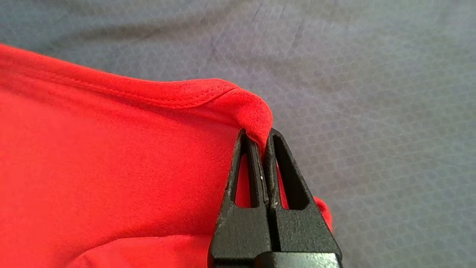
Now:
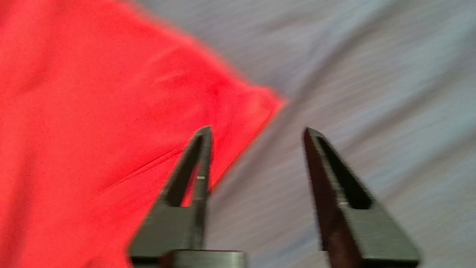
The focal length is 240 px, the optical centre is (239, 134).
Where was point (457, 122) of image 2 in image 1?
out of view
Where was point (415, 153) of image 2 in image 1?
out of view
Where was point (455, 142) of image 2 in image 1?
out of view
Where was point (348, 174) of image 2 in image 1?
on the gripper
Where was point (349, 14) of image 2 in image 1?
out of view
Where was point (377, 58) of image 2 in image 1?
out of view
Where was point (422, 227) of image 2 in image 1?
out of view
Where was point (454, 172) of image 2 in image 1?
out of view
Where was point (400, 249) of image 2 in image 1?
on the gripper
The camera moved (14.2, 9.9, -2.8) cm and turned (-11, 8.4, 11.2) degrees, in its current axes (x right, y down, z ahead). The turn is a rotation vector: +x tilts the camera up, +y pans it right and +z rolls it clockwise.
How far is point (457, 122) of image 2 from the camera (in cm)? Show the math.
Same point in image 1: out of view, so can't triangulate
Depth by eye ≈ 20.9 cm
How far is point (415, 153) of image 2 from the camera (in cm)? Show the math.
Same point in image 1: out of view, so can't triangulate
Depth by eye ≈ 20.8 cm
